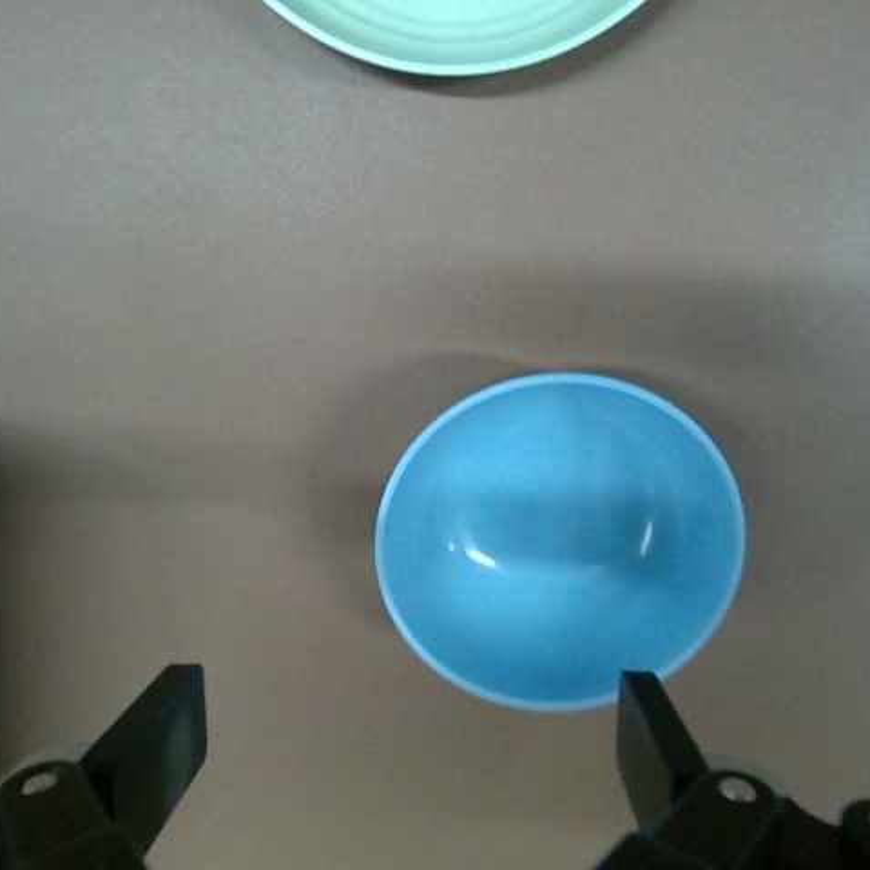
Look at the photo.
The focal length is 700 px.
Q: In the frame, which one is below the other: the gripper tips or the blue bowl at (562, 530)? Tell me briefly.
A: In the frame, the gripper tips are below the blue bowl at (562, 530).
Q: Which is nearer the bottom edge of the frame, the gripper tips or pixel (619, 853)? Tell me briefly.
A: Pixel (619, 853) is closer to the bottom edge than the gripper tips.
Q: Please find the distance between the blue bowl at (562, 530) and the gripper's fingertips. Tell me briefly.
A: From the end effector fingertips to the blue bowl at (562, 530) it is 155 millimetres.
